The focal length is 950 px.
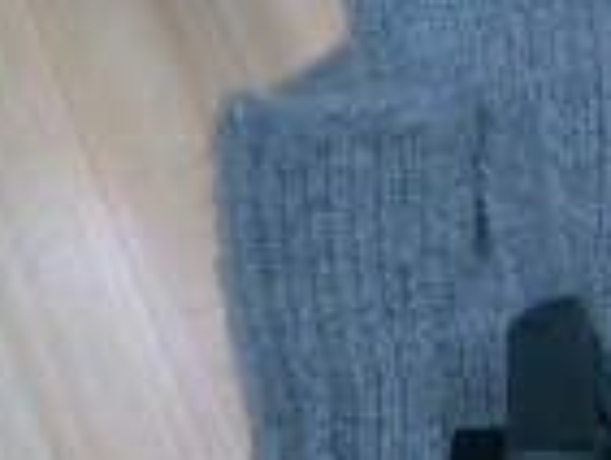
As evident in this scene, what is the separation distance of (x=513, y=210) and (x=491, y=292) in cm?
1.0

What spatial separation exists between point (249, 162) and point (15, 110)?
0.380 feet

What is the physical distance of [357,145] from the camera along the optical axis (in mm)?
103

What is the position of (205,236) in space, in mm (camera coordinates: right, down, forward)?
(-18, 2, 193)

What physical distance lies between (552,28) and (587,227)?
0.025 m

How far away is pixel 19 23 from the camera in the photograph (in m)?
0.214

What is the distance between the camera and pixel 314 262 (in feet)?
0.357

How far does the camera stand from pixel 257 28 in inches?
7.94

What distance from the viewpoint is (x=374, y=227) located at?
10.7cm

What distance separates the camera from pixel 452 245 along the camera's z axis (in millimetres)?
106

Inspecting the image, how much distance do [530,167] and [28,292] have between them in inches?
4.74

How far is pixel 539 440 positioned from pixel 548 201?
44mm

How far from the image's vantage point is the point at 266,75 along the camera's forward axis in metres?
0.199

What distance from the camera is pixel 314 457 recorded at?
0.353ft

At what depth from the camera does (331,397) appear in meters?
0.109

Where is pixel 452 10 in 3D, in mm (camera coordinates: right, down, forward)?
(18, -26, 114)

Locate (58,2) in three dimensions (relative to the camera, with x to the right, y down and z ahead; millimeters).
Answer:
(-48, -46, 213)
